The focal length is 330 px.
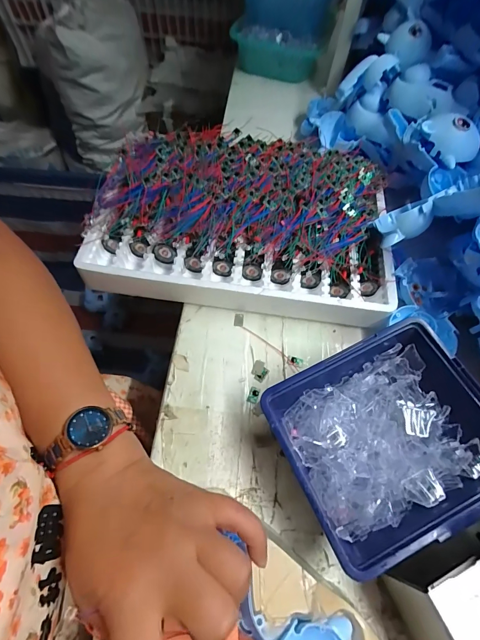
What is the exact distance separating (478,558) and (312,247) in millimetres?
294

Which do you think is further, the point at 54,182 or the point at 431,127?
the point at 54,182

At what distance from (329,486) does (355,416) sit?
62 millimetres

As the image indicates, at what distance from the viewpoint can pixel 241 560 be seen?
18.2 cm

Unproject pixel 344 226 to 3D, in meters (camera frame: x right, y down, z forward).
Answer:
(0.119, -0.107, 0.380)

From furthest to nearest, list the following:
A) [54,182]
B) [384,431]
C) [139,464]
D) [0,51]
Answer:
[0,51]
[54,182]
[384,431]
[139,464]

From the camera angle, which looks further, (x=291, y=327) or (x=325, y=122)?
(x=325, y=122)

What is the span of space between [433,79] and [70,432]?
55.7cm

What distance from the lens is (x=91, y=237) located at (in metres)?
0.369

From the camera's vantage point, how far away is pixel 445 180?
40.7 centimetres

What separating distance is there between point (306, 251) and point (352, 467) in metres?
0.224

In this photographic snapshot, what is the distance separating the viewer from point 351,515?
10.16 inches

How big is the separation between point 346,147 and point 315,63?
0.310m

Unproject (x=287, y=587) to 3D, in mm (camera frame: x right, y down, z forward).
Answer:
(31, 177, 220)

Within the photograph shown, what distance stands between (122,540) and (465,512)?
23.0cm

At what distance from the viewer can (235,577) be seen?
6.90 inches

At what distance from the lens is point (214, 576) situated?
0.567 ft

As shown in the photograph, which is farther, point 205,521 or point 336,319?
point 336,319

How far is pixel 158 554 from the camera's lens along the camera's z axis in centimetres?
17.7

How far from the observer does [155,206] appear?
0.390 m

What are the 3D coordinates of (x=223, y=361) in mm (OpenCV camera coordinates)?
(-18, 43, 347)

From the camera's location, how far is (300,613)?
8.44 inches

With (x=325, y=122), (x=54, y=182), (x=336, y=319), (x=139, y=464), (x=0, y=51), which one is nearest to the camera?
(x=139, y=464)
